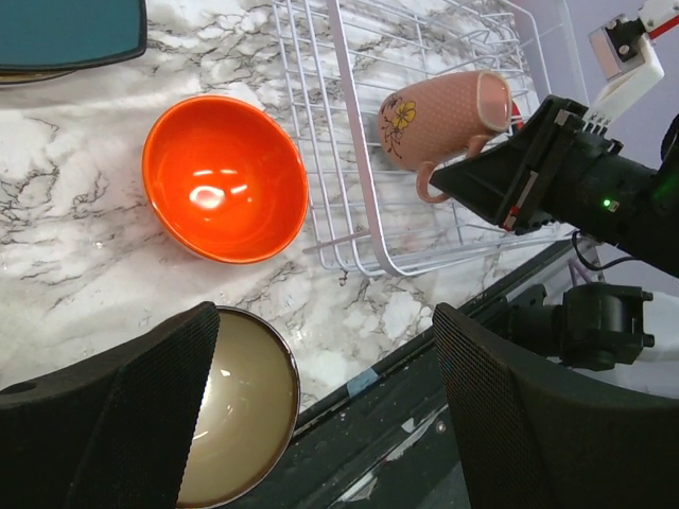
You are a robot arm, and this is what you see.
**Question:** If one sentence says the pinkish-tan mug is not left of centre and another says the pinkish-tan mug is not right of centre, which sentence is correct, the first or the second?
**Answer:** the first

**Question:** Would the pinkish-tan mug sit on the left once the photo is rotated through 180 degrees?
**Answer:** yes

